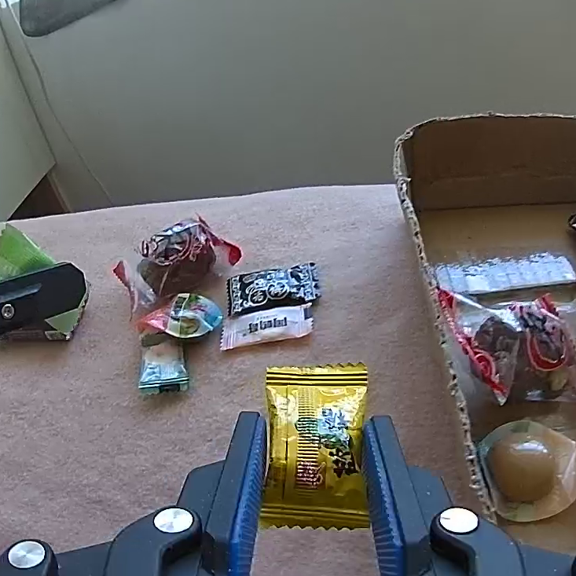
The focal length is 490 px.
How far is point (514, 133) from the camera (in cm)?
26.0
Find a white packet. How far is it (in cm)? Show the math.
Pixel: (265, 325)
Edges: (223, 334), (312, 318)
Apparent span = √((312 − 223)² + (334 − 318)²) = 90 px
Real span ≈ 4.8 cm
Depth = focal length × real span / apparent span = 490 × 4.8 / 90 = 26.1 cm
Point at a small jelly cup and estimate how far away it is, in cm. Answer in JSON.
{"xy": [184, 317], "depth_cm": 24.8}
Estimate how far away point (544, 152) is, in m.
0.267
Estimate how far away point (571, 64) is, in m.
0.562
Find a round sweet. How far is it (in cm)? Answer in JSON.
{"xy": [526, 466], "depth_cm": 15.8}
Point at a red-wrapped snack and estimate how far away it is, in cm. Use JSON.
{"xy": [509, 345], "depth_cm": 17.0}
